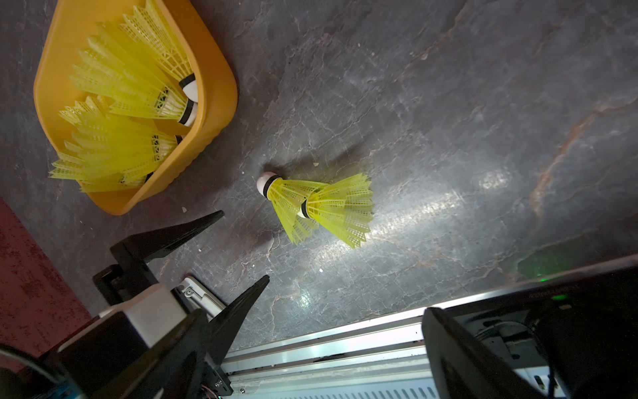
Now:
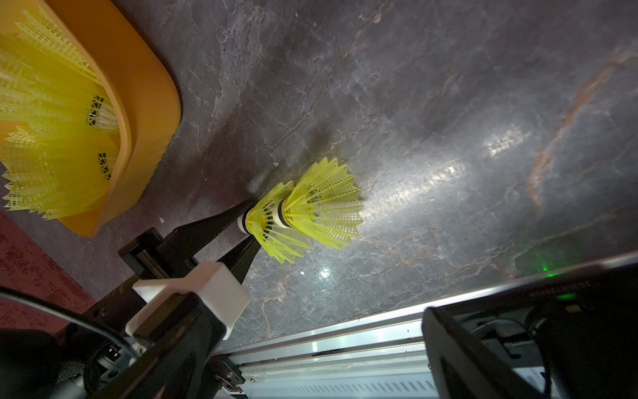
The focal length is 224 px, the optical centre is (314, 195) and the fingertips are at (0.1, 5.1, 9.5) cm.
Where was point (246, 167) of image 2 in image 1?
[286, 164]
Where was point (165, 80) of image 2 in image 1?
[232, 80]
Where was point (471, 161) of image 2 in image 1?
[487, 175]
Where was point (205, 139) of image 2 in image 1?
[252, 136]
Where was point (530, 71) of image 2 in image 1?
[537, 109]
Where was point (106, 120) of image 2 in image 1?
[171, 105]
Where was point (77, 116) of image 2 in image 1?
[150, 98]
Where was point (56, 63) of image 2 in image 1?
[144, 52]
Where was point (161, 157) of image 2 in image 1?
[204, 148]
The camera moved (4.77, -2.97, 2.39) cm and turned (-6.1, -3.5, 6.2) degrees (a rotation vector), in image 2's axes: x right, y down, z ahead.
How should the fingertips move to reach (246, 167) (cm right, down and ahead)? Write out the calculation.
In image 1: (286, 164)
Lens distortion: small
Corrected for the turn = (286, 164) rotated by (6.1, 3.5, -6.2) degrees = (295, 142)
Parallax in x = 295 - 246 = 49 px
Pixels from centre = 295 - 314 = -19 px
Depth = (focal length · move right - pixels from centre · move ahead) / parallax = (224 · 4.77 - (-19) · 2.39) / 49 = (1068.48 - (-45.41)) / 49 = 1113.89 / 49 = 22.7 cm
Right of the camera ≈ -6.9 cm
Down from the camera ≈ -2.7 cm
Offset = (right, down, depth) - fingertips = (-6.9, -2.7, 22.7) - (0.1, 5.1, 9.5) = (-7.0, -7.8, 13.2) cm
Would the fingertips close on that exact spot? no
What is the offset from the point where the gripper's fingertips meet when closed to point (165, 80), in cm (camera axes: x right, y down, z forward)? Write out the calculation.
In image 1: (232, 80)
Lens distortion: small
Corrected for the turn = (232, 80) rotated by (6.1, 3.5, -6.2) degrees = (229, 61)
Parallax in x = 229 - 165 = 64 px
Pixels from centre = 229 - 314 = -85 px
Depth = (focal length · move right - pixels from centre · move ahead) / parallax = (224 · 4.77 - (-85) · 2.39) / 64 = (1068.48 - (-203.15)) / 64 = 1271.63 / 64 = 19.9 cm
Right of the camera ≈ -13.3 cm
Down from the camera ≈ -9.4 cm
Offset = (right, down, depth) - fingertips = (-13.3, -9.4, 19.9) - (0.1, 5.1, 9.5) = (-13.4, -14.5, 10.4) cm
Would the fingertips close on that exact spot? no
